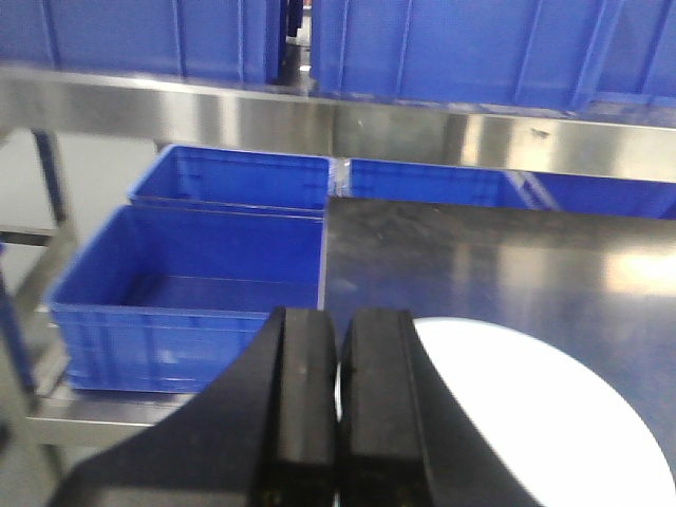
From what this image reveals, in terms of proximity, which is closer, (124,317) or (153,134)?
(153,134)

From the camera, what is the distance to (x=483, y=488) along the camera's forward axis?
2.54 inches

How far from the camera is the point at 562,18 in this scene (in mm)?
555

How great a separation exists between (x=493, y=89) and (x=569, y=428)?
0.394 metres

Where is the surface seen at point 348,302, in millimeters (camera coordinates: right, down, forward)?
(18, 58, 419)

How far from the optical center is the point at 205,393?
8.3 centimetres

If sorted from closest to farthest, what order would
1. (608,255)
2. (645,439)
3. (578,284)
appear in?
(645,439) < (578,284) < (608,255)

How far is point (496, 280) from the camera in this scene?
46.0 cm

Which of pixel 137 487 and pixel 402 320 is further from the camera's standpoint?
pixel 402 320

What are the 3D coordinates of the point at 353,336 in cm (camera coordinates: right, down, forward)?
(0.5, 2.1, 10.2)

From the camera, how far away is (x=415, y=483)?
68 mm

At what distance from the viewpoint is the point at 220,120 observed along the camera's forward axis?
1.803 feet

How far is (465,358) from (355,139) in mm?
280

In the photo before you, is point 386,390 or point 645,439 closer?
point 386,390

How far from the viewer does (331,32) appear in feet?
1.875

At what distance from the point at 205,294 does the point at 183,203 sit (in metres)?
0.196

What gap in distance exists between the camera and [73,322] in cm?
78.3

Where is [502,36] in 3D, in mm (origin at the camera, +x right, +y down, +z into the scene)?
(190, -208, 568)

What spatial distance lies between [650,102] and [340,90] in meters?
0.397

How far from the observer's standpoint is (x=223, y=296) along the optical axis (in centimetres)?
109.9

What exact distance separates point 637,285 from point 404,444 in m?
0.473

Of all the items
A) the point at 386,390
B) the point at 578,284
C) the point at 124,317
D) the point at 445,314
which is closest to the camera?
the point at 386,390

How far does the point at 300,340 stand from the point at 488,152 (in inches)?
19.59
